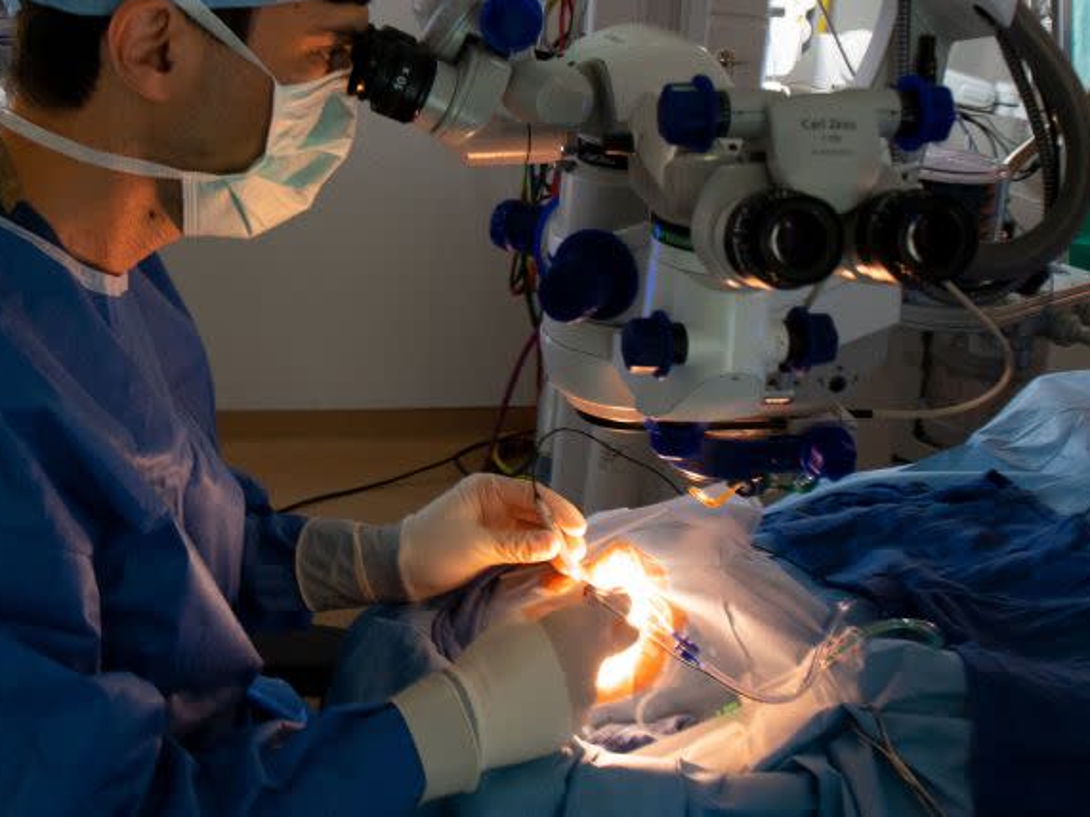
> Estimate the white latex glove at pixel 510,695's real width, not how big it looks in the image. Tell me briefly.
About 9 cm across.
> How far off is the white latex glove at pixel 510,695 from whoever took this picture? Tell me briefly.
About 132 cm.
